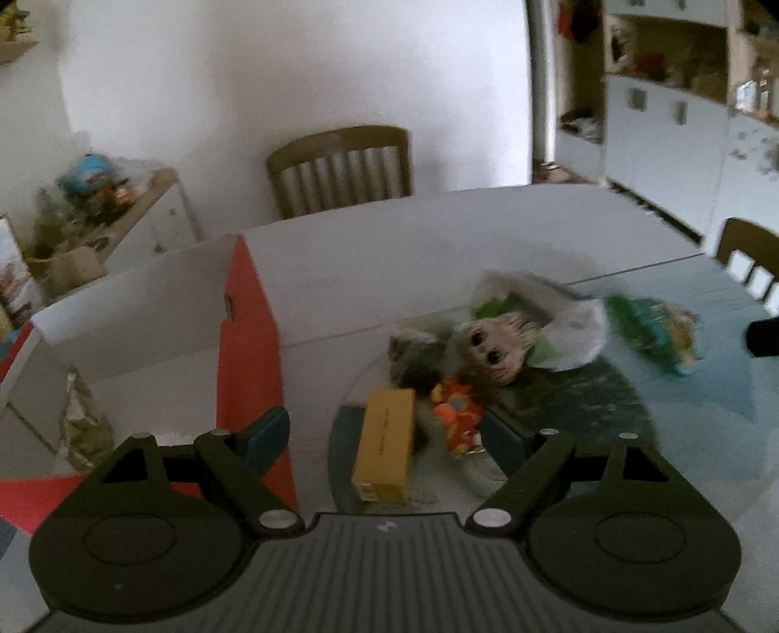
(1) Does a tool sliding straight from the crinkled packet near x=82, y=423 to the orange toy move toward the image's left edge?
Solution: No
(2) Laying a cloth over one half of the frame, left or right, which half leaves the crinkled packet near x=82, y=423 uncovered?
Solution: Right
